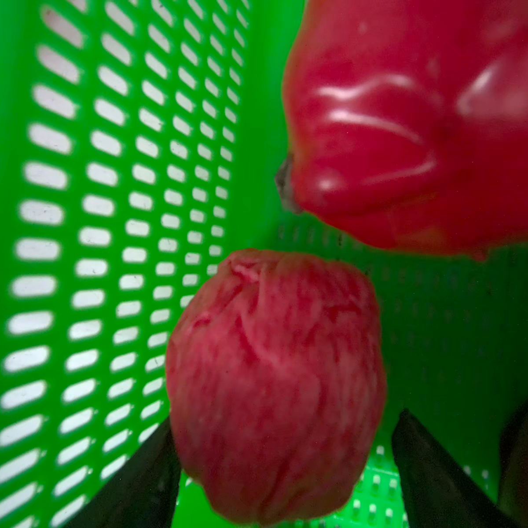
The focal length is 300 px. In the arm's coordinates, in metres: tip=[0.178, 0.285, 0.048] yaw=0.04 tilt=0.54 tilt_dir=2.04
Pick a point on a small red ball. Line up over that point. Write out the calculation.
Small red ball: at (274, 383)
Spot straight below the gripper: (287, 428)
Error right in the picture ≈ 0.004 m
Error up in the picture ≈ 0.023 m
Picture right, in the arm's axes = (cos(yaw), sin(yaw)) = (cos(0.04), sin(0.04)) = (0.999, 0.040)
Picture up, in the arm's axes = (-sin(yaw), cos(yaw)) = (-0.040, 0.999)
Move = error right × picture right + error up × picture up = 0.004 × (0.999, 0.040) + 0.023 × (-0.040, 0.999) = (0.003, 0.023) m
Goal = tip + move = (0.178, 0.285) + (0.003, 0.023) = (0.181, 0.308) m
Distance to move = √(0.003² + 0.023²) = 0.023 m
Lined up to begin with (within 0.02 m)? 0.023 ≥ 0.02, so no
